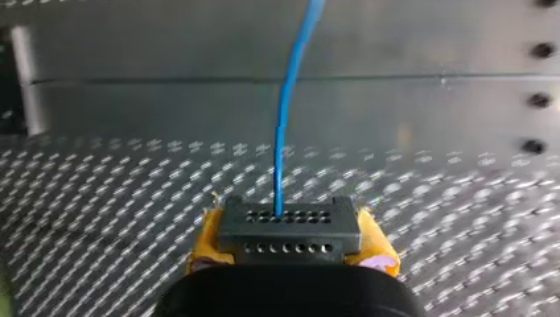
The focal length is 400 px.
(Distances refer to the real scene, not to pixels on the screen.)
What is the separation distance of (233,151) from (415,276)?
171 mm

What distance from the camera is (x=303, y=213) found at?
4.75 inches

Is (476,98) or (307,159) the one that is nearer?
(476,98)

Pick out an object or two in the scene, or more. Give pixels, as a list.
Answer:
- plastic-jacketed blue cable (281, 131)
- dark grey rectangular connector (289, 227)

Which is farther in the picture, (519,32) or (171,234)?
(171,234)

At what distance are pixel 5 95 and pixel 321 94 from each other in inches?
11.83

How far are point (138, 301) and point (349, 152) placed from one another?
0.836 feet

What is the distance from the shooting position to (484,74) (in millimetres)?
257

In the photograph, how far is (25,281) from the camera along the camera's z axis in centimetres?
43.0

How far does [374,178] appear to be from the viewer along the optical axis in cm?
29.3

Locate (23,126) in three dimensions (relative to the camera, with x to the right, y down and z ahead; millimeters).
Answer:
(-243, -41, 375)

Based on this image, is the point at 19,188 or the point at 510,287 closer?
the point at 510,287

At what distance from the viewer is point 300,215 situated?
0.120 metres

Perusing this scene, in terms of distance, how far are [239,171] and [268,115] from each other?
0.052m

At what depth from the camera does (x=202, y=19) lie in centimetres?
30.5

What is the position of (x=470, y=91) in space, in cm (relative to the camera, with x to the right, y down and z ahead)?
(12.4, -5.1, 26.2)

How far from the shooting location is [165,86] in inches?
12.88

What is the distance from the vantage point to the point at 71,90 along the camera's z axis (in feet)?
1.168
